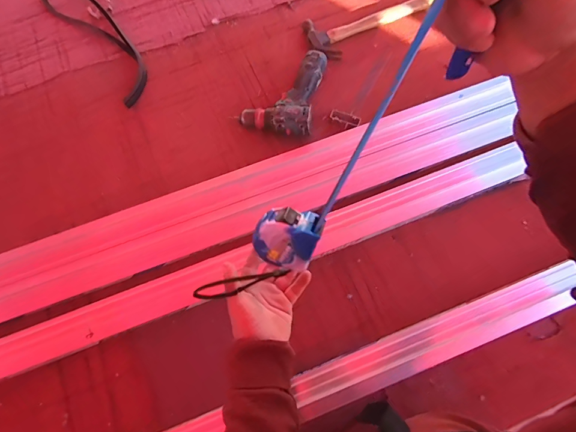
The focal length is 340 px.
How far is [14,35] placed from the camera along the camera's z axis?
2.820 feet

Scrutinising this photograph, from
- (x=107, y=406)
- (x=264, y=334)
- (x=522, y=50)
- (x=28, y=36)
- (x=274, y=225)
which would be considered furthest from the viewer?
(x=28, y=36)

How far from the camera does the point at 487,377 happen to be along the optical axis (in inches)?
24.17

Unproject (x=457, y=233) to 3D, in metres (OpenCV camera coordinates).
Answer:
(0.345, 0.037, 0.706)

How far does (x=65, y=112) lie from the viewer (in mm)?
792

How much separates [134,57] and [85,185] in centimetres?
34.2

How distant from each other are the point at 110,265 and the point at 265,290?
0.372 metres

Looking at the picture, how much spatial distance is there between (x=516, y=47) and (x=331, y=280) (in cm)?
49.2

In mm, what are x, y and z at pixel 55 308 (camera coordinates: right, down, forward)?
(-458, 183, 650)

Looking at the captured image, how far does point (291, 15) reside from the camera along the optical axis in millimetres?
890

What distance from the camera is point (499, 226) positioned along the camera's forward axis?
2.282ft

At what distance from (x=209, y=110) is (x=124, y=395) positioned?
0.611m

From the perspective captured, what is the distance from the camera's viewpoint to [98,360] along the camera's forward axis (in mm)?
611

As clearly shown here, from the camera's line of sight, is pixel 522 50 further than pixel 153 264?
No

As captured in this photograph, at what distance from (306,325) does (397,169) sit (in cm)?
38.0

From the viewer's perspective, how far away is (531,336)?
62.4cm

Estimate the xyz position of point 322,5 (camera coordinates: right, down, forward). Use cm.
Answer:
(8.6, -53.8, 90.2)

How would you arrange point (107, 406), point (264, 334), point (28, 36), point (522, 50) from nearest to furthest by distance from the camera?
1. point (522, 50)
2. point (264, 334)
3. point (107, 406)
4. point (28, 36)

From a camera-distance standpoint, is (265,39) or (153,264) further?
(265,39)

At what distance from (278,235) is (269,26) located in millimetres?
728

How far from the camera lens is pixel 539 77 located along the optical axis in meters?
0.267

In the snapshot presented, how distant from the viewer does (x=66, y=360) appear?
607mm
